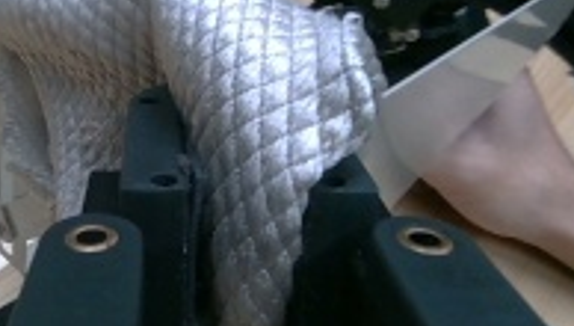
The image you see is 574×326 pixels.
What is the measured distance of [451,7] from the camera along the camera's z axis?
262 mm

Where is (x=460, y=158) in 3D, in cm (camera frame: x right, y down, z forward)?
(7.6, -0.3, 31.4)

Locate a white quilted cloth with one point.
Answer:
[226, 69]

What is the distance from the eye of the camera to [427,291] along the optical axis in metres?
0.067

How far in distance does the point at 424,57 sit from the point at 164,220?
8.50 inches

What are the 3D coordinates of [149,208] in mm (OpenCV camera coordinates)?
(-16, 5, 76)

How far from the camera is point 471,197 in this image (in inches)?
12.73

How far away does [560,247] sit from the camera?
337mm

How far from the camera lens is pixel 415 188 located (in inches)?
14.02

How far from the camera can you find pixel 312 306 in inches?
3.21

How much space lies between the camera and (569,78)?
0.476m

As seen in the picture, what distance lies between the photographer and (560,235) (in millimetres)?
333
